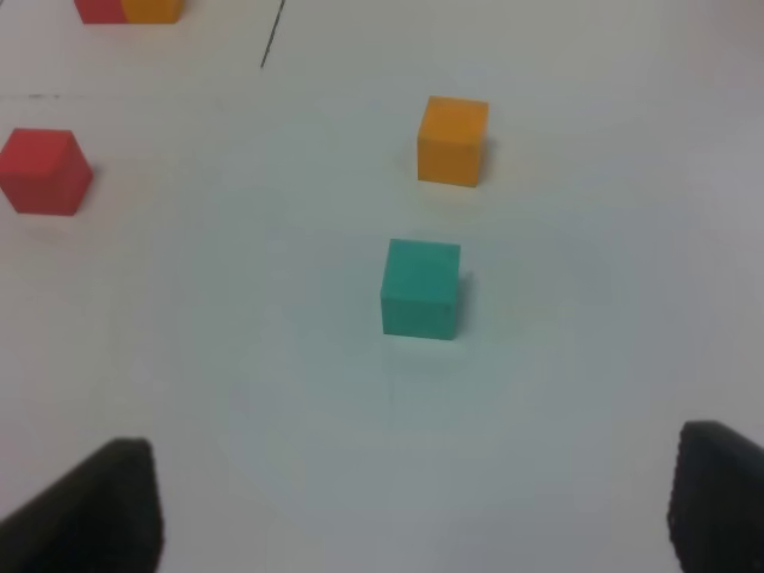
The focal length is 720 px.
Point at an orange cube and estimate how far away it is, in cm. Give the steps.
Position in the image: (453, 142)
Edges: (446, 183), (456, 100)
Size in the image = √((456 − 446)² + (183 − 100)²) = 84 px
Actual size ≈ 5.4 cm
Depth = focal length × actual size ÷ size in the image = 720 × 5.4 ÷ 84 = 46.3 cm
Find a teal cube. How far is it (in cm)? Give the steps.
Position in the image: (420, 290)
Edges: (416, 337), (425, 241)
Size in the image = √((425 − 416)² + (337 − 241)²) = 96 px
Actual size ≈ 5.5 cm
Depth = focal length × actual size ÷ size in the image = 720 × 5.5 ÷ 96 = 41.2 cm
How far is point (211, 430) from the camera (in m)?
0.38
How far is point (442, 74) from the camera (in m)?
0.56
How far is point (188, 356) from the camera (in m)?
0.41
